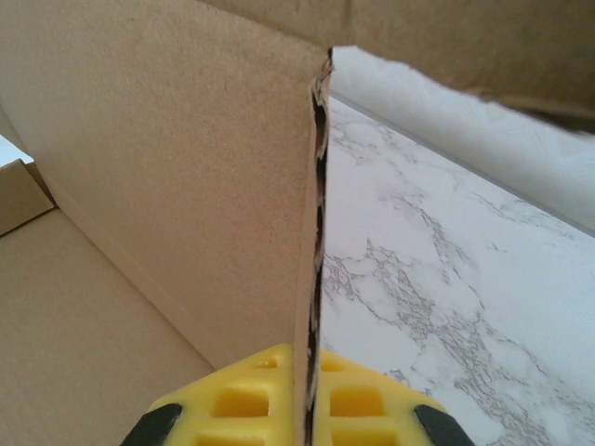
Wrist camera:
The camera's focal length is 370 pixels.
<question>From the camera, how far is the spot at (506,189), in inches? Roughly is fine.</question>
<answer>13in</answer>
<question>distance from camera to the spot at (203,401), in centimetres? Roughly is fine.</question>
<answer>6cm</answer>
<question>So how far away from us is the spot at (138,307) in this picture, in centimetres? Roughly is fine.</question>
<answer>25cm</answer>
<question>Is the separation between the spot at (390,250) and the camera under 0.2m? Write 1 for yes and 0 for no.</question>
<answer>0</answer>
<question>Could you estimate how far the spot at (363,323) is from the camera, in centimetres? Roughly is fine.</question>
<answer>24cm</answer>
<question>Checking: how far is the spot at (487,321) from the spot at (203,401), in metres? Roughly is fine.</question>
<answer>0.23m</answer>
